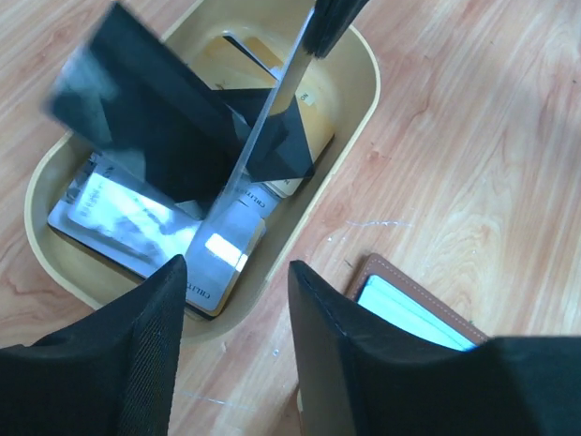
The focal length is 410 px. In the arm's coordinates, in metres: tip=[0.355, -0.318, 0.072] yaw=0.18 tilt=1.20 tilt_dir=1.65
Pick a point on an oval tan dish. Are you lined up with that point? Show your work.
Oval tan dish: at (256, 13)
Going straight down, the gripper lands at: (215, 282)
Error right in the image: about 0.016 m
Error up in the image: about 0.152 m
Image right, in the arm's axes = (cos(yaw), sin(yaw)) = (cos(0.18), sin(0.18)) = (0.984, 0.179)
Image up, in the arm's axes = (-sin(yaw), cos(yaw)) = (-0.179, 0.984)
Move = error right * image right + error up * image up = 0.016 * (0.984, 0.179) + 0.152 * (-0.179, 0.984) = (-0.011, 0.152) m
New position = tip + move = (0.355, -0.318) + (-0.011, 0.152) = (0.344, -0.166) m
Length of the move = sqrt((-0.011)^2 + 0.152^2) = 0.152 m
Lined up (within 0.02 m)? 0.152 >= 0.02, so no
